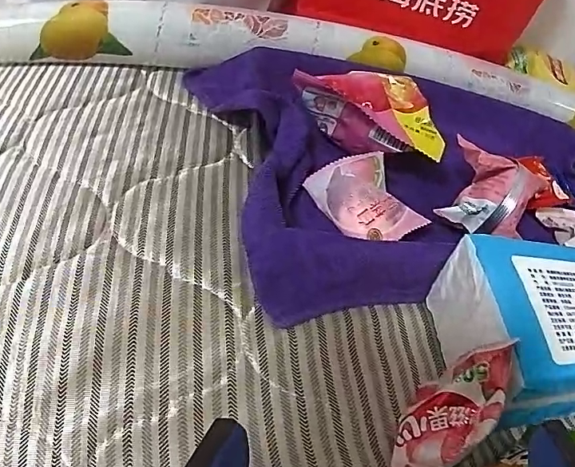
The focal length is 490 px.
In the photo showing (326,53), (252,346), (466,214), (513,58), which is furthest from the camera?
(513,58)

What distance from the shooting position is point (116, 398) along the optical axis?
0.651 feet

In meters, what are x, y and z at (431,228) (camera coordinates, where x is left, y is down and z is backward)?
(-0.093, -0.004, -0.308)

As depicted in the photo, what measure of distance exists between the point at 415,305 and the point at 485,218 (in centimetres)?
7.5

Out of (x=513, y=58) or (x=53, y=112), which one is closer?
(x=53, y=112)

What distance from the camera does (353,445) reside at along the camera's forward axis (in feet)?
0.68

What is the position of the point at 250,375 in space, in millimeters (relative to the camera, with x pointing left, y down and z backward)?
(19, 65, -222)

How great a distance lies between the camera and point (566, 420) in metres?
0.23

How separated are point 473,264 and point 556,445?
0.494 ft

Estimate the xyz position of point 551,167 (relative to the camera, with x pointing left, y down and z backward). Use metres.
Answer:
(-0.248, -0.070, -0.419)

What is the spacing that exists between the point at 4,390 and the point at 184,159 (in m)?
0.18

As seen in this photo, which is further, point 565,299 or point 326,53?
point 326,53

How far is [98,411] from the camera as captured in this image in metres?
0.19

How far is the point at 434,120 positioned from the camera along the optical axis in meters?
0.41

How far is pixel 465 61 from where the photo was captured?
0.41 m

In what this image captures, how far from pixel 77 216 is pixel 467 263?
21.4cm

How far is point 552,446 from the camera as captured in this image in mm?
86

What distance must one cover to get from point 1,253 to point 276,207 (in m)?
0.15

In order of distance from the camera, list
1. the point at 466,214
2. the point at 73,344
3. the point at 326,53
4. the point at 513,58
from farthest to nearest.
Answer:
the point at 513,58 > the point at 326,53 > the point at 466,214 > the point at 73,344

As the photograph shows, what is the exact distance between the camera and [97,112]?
12.94 inches

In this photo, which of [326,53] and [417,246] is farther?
[326,53]

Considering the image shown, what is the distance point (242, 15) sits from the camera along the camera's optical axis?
14.13 inches

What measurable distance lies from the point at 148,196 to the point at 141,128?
6.8 centimetres
